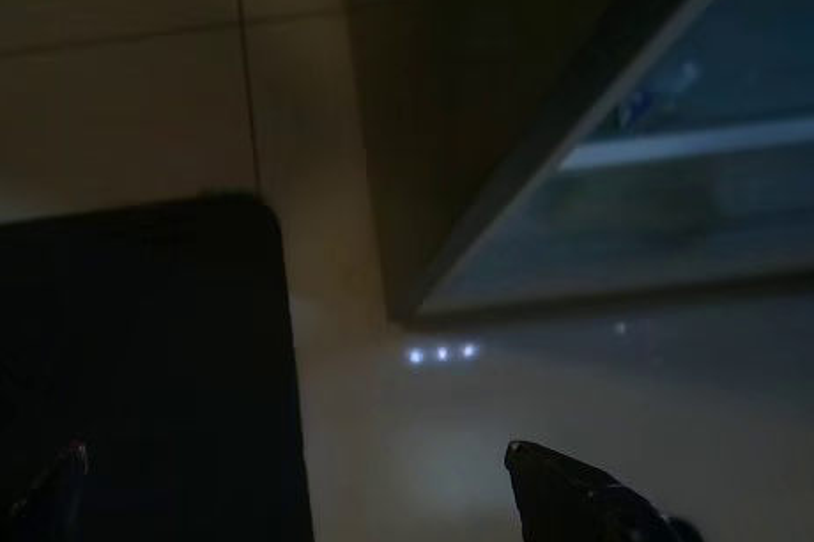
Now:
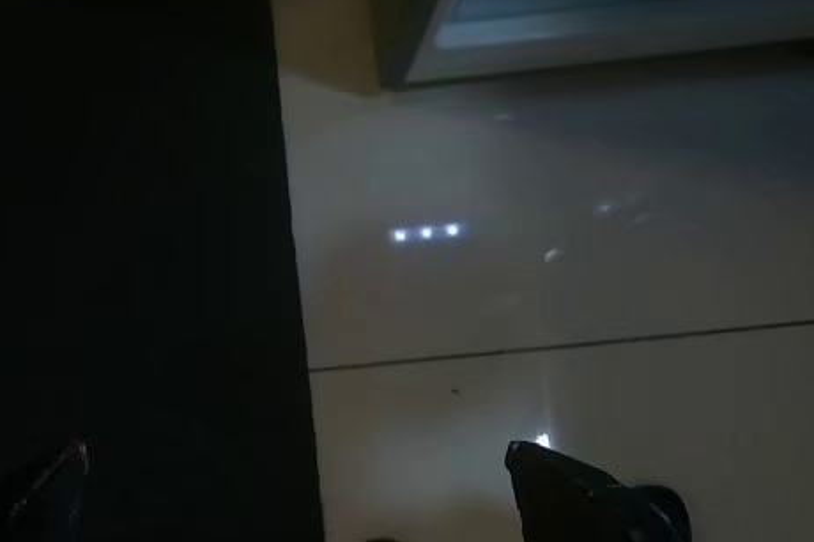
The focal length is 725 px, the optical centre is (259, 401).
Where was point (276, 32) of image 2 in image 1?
[287, 261]
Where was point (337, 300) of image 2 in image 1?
[346, 530]
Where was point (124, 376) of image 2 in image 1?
out of view
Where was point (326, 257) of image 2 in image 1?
[336, 485]
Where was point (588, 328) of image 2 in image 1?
out of view
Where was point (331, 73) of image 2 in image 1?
[341, 300]
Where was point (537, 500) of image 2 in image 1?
on the gripper
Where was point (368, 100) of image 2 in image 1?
[378, 326]
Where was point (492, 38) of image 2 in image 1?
[499, 291]
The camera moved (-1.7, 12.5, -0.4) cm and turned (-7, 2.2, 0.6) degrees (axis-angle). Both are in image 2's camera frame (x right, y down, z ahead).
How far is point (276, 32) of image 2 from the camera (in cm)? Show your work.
In image 1: (287, 261)
Lens distortion: small
Corrected for the turn = (287, 261) rotated by (7, -2.2, -0.6) degrees = (258, 166)
Disparity in y = 166 − 32 = 134 px
Pixels from centre = 166 − 401 = -235 px
Depth = (focal length × move down − pixels from centre × move ahead) / disparity = (725 × 12.5 − (-235) × (-0.4)) / 134 = (9062.5 − 94) / 134 = 8968.5 / 134 = 66.9 cm
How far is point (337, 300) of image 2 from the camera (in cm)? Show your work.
In image 1: (346, 530)
Lens distortion: small
Corrected for the turn = (346, 530) rotated by (7, -2.2, -0.6) degrees = (318, 439)
Disparity in y = 439 − 300 = 139 px
Pixels from centre = 439 − 401 = 38 px
Depth = (focal length × move down − pixels from centre × move ahead) / disparity = (725 × 12.5 − 38 × (-0.4)) / 139 = (9062.5 − (-15.2)) / 139 = 9077.7 / 139 = 65.3 cm
